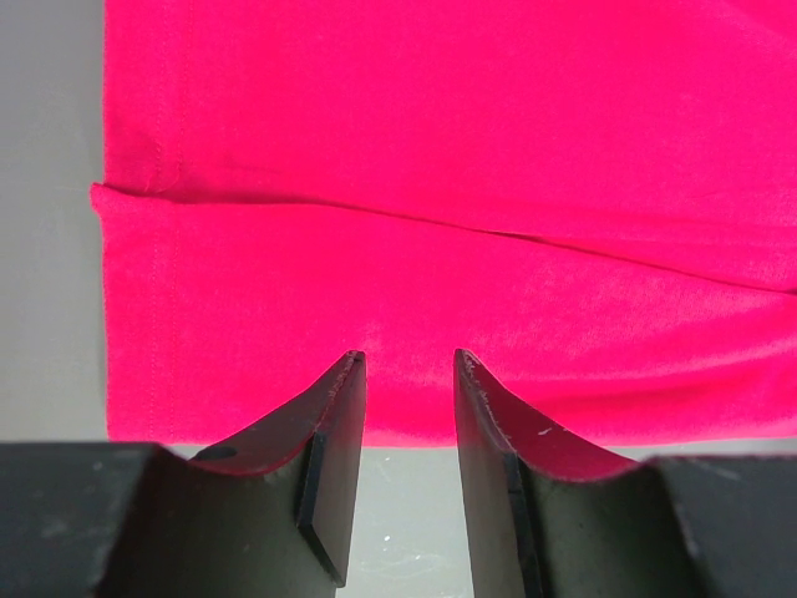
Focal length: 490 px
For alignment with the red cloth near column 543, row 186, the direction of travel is right.
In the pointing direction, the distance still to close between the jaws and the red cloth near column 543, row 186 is 7.0 centimetres.
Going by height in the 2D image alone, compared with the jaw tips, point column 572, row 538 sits lower.
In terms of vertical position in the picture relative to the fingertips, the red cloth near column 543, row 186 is further up.
